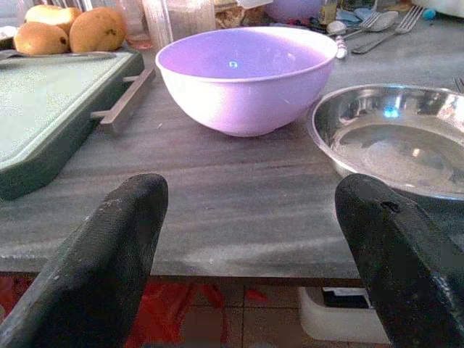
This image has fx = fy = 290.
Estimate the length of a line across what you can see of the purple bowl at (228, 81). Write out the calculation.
True span ≈ 11.3 cm
Edge pixels: (164, 81), (326, 81)
Span in pixels = 326 - 164 = 162 px
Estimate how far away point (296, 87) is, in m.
0.185
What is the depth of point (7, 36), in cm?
48.8
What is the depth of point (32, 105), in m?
0.272
